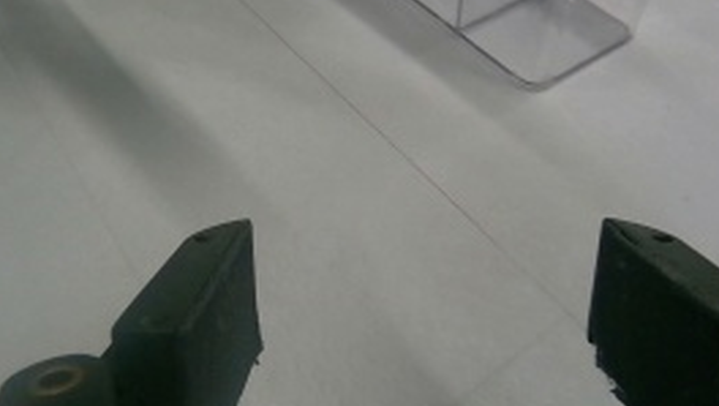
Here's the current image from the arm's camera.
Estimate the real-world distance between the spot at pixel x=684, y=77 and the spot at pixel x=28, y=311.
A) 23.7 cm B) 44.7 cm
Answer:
A
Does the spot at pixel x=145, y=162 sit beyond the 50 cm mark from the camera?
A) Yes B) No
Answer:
B
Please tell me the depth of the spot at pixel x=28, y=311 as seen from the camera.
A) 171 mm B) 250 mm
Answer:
A
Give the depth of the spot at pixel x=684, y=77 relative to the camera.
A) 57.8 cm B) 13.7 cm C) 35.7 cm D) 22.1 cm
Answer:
D
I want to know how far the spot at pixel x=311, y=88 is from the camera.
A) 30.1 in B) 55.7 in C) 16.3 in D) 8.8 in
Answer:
D
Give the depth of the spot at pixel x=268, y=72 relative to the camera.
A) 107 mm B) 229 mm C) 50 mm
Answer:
B
